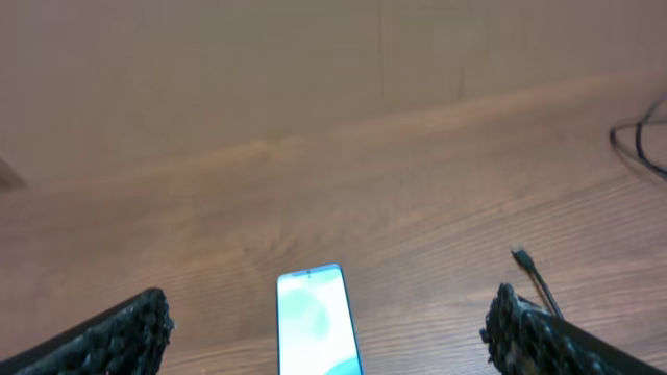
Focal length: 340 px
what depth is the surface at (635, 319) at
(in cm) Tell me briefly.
From the viewpoint of this photo, the surface at (635, 319) is 30.2 cm away.

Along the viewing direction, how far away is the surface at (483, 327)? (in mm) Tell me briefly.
The camera is separated from the surface at (483, 327) by 314 mm.

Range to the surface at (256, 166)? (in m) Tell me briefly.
Relative to the camera, the surface at (256, 166) sits at a depth of 0.560 m.

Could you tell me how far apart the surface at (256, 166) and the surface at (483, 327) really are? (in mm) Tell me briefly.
The real-world distance between the surface at (256, 166) and the surface at (483, 327) is approximately 399 mm.

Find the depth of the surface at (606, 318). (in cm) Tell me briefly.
The surface at (606, 318) is at a depth of 30.6 cm.

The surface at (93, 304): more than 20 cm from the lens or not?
yes

